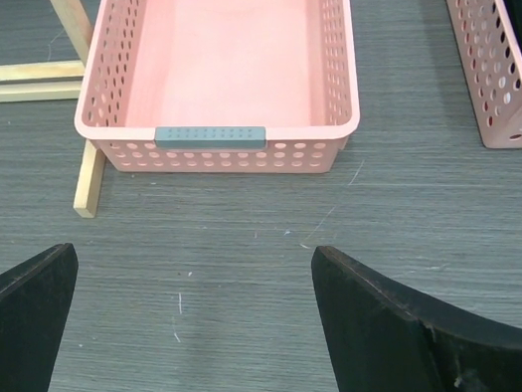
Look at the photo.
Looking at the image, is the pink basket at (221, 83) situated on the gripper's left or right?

Right.

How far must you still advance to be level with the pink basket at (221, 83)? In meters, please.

Roughly 0.282 m.

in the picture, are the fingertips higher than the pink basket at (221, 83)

No.

